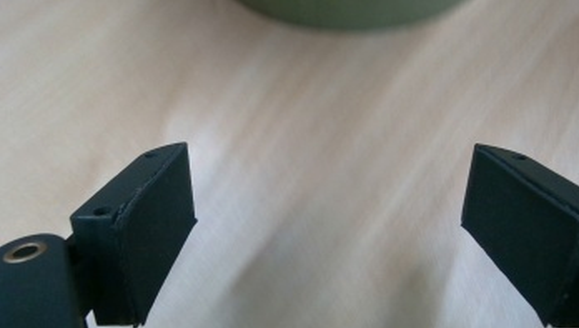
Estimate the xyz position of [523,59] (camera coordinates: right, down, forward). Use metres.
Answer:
(0.104, -0.047, 0.156)

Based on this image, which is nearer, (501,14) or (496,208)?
(496,208)

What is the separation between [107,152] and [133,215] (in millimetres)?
94

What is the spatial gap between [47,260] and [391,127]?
122 millimetres

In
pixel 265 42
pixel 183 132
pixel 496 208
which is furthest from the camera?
pixel 265 42

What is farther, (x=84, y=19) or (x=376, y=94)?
(x=84, y=19)

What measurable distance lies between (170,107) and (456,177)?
0.121 metres

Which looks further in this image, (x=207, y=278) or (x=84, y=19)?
(x=84, y=19)

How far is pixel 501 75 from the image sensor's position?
0.153m

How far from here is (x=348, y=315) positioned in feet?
0.376

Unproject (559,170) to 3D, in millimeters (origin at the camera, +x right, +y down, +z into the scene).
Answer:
(101, 2, 130)

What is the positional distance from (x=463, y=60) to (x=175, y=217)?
140 mm

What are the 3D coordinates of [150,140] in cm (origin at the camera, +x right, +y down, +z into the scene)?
(-5.8, -1.0, 15.2)

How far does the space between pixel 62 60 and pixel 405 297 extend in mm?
188

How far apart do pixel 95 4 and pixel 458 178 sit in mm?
205

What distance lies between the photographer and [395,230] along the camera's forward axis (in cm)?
12.6

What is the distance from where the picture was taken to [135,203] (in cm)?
7.1

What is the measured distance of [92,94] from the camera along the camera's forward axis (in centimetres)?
16.7

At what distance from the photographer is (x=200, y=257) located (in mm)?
128

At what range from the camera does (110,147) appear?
5.99 inches

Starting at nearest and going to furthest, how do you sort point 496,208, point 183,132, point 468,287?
point 496,208 → point 468,287 → point 183,132

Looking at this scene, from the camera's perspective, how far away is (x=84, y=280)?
2.63 inches

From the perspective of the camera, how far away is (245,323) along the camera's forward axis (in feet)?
0.382
